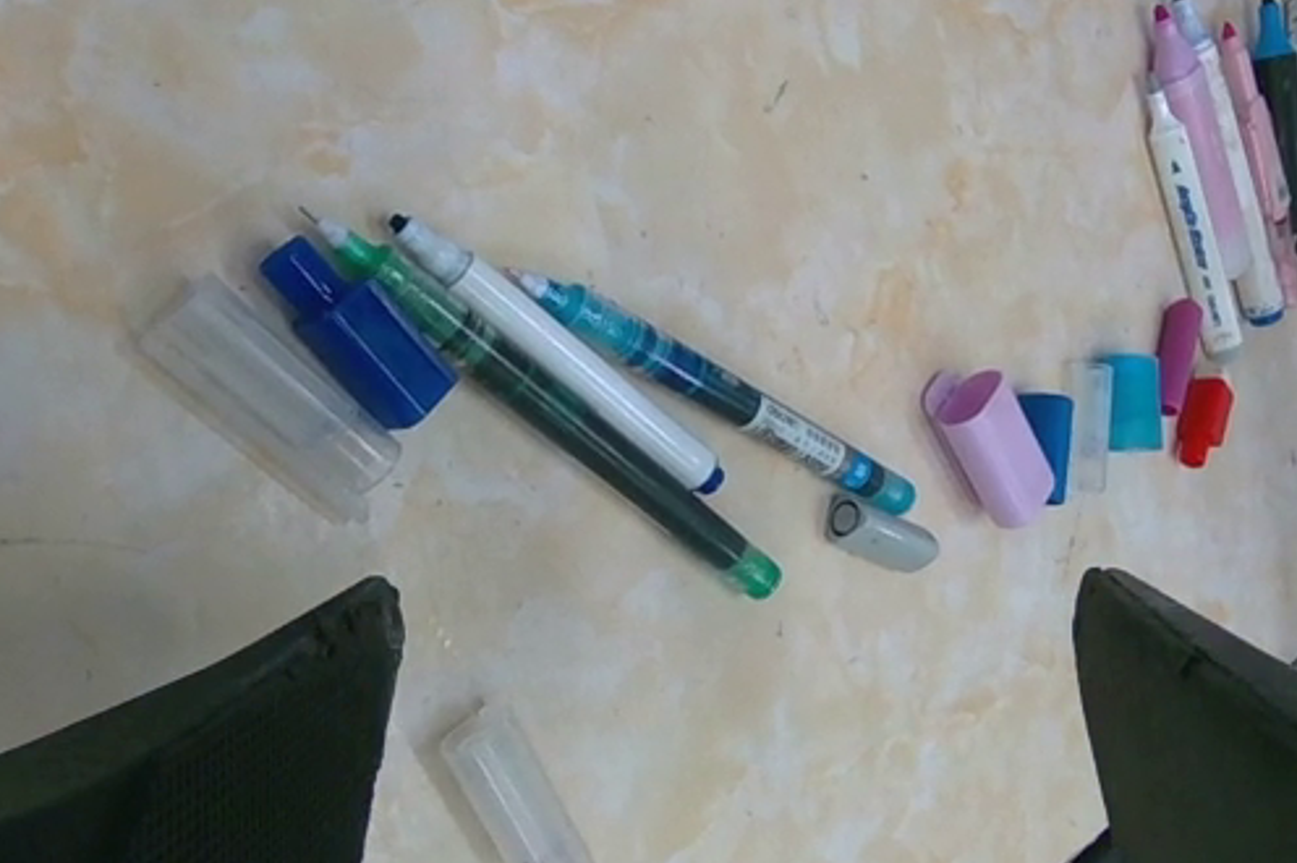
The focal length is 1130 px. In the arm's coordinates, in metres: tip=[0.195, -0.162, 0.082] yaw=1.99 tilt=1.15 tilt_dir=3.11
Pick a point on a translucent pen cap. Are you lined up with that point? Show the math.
Translucent pen cap: pixel (275, 406)
Spot straight below the gripper: (458, 589)
Offset right in the picture ≈ -0.037 m
Offset up in the picture ≈ 0.028 m
Picture right, in the arm's axes = (cos(yaw), sin(yaw)) = (cos(1.99), sin(1.99)) = (-0.407, 0.913)
Picture up, in the arm's axes = (-sin(yaw), cos(yaw)) = (-0.913, -0.407)
Move = offset right × picture right + offset up × picture up = -0.037 × (-0.407, 0.913) + 0.028 × (-0.913, -0.407) = (-0.011, -0.045) m
New position = tip + move = (0.195, -0.162) + (-0.011, -0.045) = (0.184, -0.207) m
Length of the move = √((-0.011)² + (-0.045)²) = 0.046 m
Lined up (within 0.02 m)? 0.046 ≥ 0.02, so no
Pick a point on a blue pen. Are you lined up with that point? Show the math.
Blue pen: pixel (623, 336)
Spot straight below the gripper: (458, 589)
Offset right in the picture ≈ 0.029 m
Offset up in the picture ≈ 0.048 m
Picture right, in the arm's axes = (cos(yaw), sin(yaw)) = (cos(1.99), sin(1.99)) = (-0.407, 0.913)
Picture up, in the arm's axes = (-sin(yaw), cos(yaw)) = (-0.913, -0.407)
Move = offset right × picture right + offset up × picture up = 0.029 × (-0.407, 0.913) + 0.048 × (-0.913, -0.407) = (-0.056, 0.007) m
New position = tip + move = (0.195, -0.162) + (-0.056, 0.007) = (0.139, -0.155) m
Length of the move = √((-0.056)² + 0.007²) = 0.056 m
Lined up (within 0.02 m)? 0.056 ≥ 0.02, so no
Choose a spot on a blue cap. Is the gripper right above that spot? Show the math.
Blue cap: pixel (383, 362)
Spot straight below the gripper: (458, 589)
Offset right in the picture ≈ -0.024 m
Offset up in the picture ≈ 0.036 m
Picture right, in the arm's axes = (cos(yaw), sin(yaw)) = (cos(1.99), sin(1.99)) = (-0.407, 0.913)
Picture up, in the arm's axes = (-sin(yaw), cos(yaw)) = (-0.913, -0.407)
Move = offset right × picture right + offset up × picture up = -0.024 × (-0.407, 0.913) + 0.036 × (-0.913, -0.407) = (-0.023, -0.037) m
New position = tip + move = (0.195, -0.162) + (-0.023, -0.037) = (0.172, -0.199) m
Length of the move = √((-0.023)² + (-0.037)²) = 0.044 m
Lined up (within 0.02 m)? 0.044 ≥ 0.02, so no
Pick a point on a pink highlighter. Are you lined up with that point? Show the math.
Pink highlighter: pixel (1178, 71)
Spot straight below the gripper: (458, 589)
Offset right in the picture ≈ 0.269 m
Offset up in the picture ≈ 0.177 m
Picture right, in the arm's axes = (cos(yaw), sin(yaw)) = (cos(1.99), sin(1.99)) = (-0.407, 0.913)
Picture up, in the arm's axes = (-sin(yaw), cos(yaw)) = (-0.913, -0.407)
Move = offset right × picture right + offset up × picture up = 0.269 × (-0.407, 0.913) + 0.177 × (-0.913, -0.407) = (-0.271, 0.174) m
New position = tip + move = (0.195, -0.162) + (-0.271, 0.174) = (-0.076, 0.012) m
Length of the move = √((-0.271)² + 0.174²) = 0.322 m
Lined up (within 0.02 m)? 0.322 ≥ 0.02, so no
